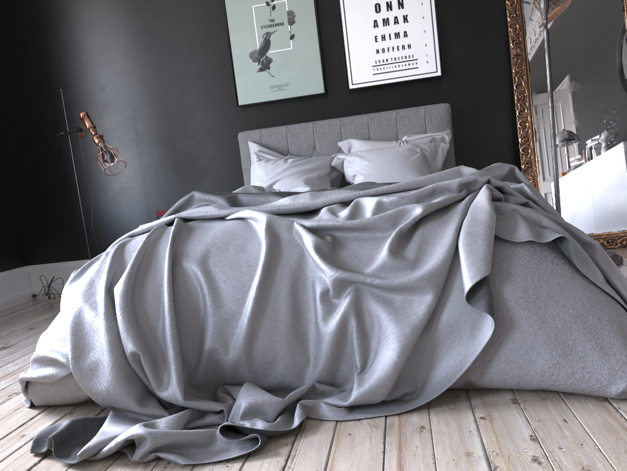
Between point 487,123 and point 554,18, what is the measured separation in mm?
923

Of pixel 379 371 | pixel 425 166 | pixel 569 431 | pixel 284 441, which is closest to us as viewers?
pixel 569 431

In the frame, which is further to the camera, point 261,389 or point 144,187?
point 144,187

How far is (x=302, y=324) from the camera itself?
200 centimetres

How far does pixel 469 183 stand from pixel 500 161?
8.47 ft

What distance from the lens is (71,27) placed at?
491 centimetres

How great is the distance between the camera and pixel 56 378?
2076 millimetres

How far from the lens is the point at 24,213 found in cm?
523

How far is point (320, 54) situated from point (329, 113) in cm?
48

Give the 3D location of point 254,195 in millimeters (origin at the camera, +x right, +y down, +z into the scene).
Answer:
(-290, -250, 2661)

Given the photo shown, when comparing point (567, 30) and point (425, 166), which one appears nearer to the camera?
point (425, 166)

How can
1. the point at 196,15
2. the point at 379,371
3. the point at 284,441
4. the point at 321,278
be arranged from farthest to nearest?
1. the point at 196,15
2. the point at 321,278
3. the point at 379,371
4. the point at 284,441

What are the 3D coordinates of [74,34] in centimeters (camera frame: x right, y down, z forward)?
(-217, -192, 492)

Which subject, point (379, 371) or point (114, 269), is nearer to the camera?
point (379, 371)

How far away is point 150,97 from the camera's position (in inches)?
192

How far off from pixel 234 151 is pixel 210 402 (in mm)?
3303

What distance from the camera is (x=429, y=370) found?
187cm

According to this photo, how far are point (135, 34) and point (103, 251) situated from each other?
6.57 feet

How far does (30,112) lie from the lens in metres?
5.08

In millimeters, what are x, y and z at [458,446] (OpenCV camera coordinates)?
(412, 567, 1543)

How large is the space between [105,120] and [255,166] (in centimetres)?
170

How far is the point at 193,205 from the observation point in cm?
282

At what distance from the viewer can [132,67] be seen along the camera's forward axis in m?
4.88
